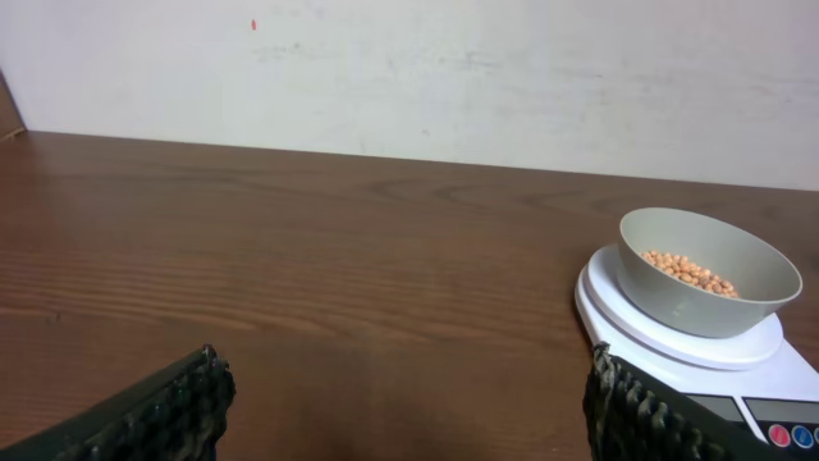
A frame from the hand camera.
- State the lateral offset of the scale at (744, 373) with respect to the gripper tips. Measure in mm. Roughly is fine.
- Approximately 231 mm to the right.
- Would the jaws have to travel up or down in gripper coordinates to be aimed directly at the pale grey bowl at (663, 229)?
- It's down.
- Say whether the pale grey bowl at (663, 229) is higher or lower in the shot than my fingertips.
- In the shot, the pale grey bowl at (663, 229) appears higher than the fingertips.
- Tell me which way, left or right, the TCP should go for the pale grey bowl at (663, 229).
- Looks like right.
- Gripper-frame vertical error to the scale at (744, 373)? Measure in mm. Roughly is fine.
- The gripper should go 142 mm down.
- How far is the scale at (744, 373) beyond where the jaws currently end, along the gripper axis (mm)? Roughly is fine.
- I'd say 143 mm.
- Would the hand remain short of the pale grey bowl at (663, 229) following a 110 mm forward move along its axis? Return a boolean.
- true
